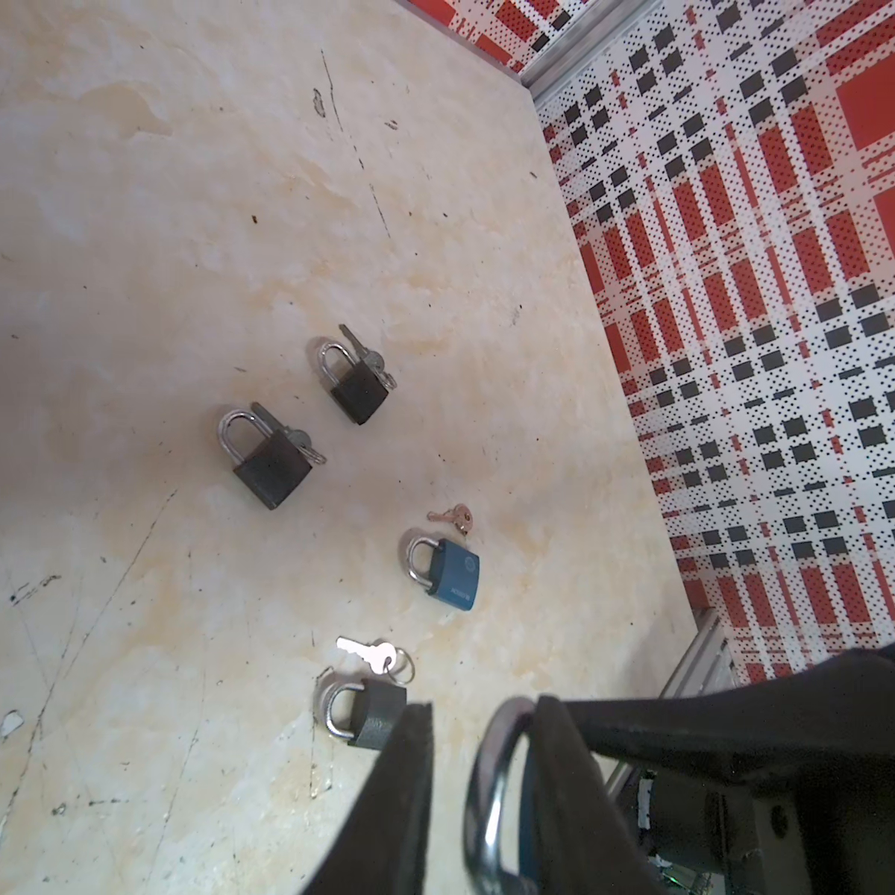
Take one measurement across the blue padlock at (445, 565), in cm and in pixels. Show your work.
Physical size: about 3.6 cm
Edge pixels: (431, 594), (456, 544)
Size in the image = sqrt((456 - 431)^2 + (594 - 544)^2) = 56 px
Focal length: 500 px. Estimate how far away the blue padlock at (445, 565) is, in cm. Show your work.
Depth = focal length * physical size / size in the image = 500 * 3.6 / 56 = 32.1 cm
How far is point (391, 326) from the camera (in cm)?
37.7
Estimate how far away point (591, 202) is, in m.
0.711
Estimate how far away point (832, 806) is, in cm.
12.8
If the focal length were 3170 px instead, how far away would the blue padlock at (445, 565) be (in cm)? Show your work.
Depth = focal length * physical size / size in the image = 3170 * 3.6 / 56 = 203.8 cm
